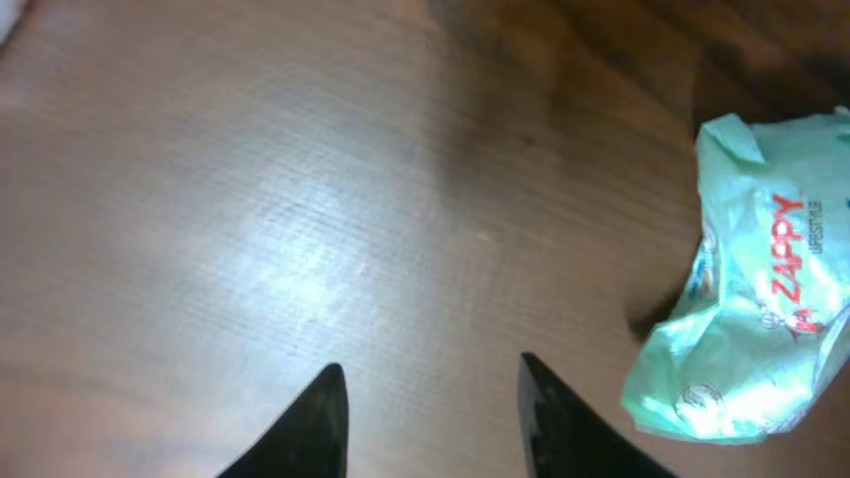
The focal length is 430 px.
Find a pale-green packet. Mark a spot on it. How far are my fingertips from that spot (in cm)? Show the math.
Where the fingertips would meet: at (420, 395), depth ≈ 9.5 cm
Pale-green packet: at (741, 359), depth ≈ 13.2 cm
Forward = object depth − fingertip depth = 13.2 − 9.5 = 3.7 cm
Right of the fingertips ≈ 10.0 cm
Down from the fingertips ≈ 0.3 cm
Distance = √(forward² + right² + down²) = √(3.7² + 10.0² + 0.3²) = 10.7 cm
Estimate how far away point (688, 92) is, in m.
0.133
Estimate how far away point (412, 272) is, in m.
0.160
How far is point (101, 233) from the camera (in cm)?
15.6
